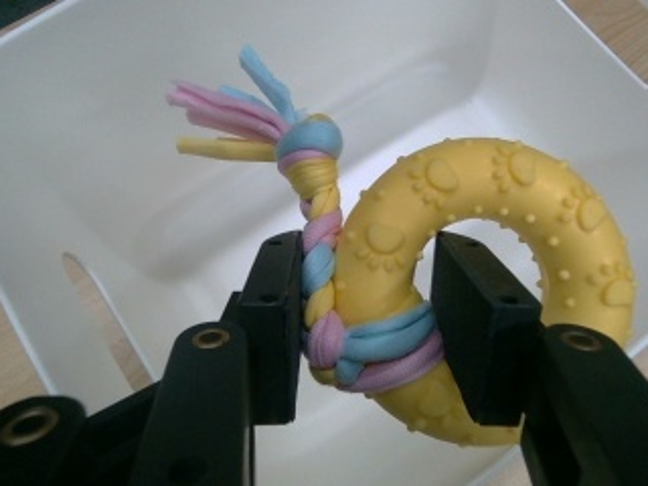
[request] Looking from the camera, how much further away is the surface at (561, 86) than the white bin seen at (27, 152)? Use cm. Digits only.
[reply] 8.6
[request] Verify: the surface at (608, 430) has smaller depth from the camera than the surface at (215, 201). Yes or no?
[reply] Yes
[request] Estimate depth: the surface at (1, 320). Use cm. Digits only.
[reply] 26.1
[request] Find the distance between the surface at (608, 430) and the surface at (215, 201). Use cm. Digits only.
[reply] 24.8
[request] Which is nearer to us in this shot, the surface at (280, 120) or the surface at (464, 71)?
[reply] surface at (280, 120)
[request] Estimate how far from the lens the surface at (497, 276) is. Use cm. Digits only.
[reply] 8.1
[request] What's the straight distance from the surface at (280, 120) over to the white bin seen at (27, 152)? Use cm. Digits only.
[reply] 11.0
